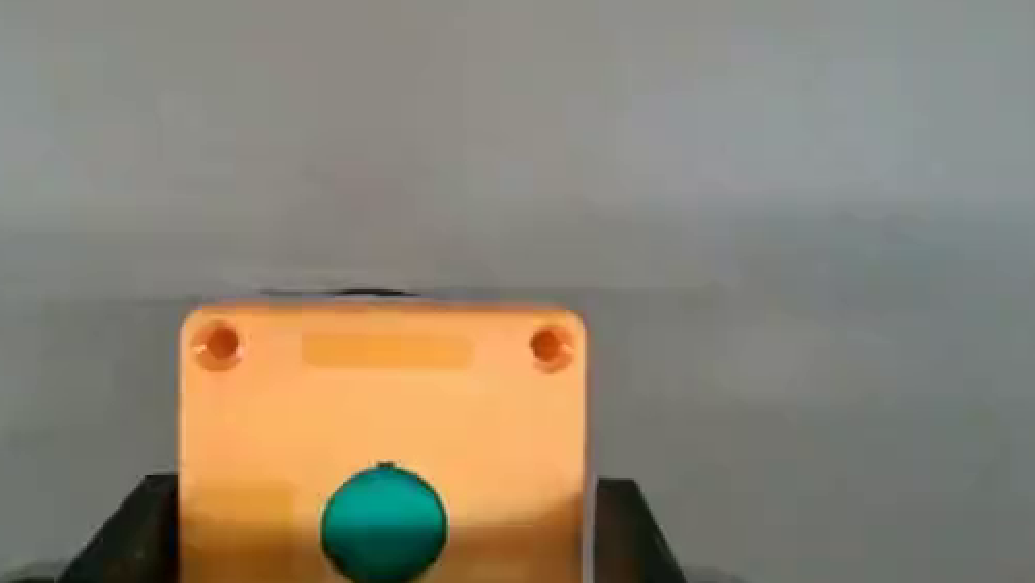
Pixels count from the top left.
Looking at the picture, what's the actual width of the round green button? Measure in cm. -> Approximately 2.1 cm
